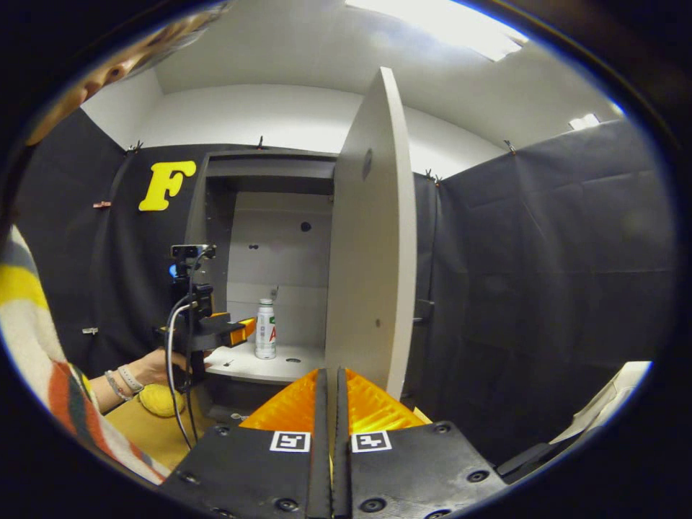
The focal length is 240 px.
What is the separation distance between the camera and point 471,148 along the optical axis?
1565mm

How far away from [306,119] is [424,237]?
108.2cm

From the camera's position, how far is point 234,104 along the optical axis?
1.057 metres

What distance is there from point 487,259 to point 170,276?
137.7cm

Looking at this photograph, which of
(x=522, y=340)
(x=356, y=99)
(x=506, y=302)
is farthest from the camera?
(x=356, y=99)

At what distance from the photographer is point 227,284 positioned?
27.23 inches

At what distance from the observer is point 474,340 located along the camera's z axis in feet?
2.860

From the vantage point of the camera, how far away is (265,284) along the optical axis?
2.358ft

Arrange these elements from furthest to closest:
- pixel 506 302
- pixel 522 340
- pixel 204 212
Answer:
pixel 506 302 > pixel 522 340 > pixel 204 212

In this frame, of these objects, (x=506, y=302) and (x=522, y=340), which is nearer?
(x=522, y=340)

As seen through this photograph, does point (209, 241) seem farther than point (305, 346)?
No

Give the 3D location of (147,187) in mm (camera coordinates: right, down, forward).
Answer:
(-943, -404, 749)

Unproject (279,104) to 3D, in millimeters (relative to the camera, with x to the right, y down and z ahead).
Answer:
(-413, -1155, 1144)

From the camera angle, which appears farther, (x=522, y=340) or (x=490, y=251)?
(x=490, y=251)

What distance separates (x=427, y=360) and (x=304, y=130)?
64.03 inches

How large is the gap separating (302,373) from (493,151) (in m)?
2.481

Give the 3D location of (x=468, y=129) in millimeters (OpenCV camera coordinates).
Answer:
(1175, -1395, 1632)

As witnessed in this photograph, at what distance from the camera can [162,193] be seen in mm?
775

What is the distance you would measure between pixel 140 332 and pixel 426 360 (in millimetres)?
1411

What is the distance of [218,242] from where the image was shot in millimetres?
613

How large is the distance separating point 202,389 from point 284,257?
1.755 feet

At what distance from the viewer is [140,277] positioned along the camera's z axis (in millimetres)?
701

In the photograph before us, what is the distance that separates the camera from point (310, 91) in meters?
1.221
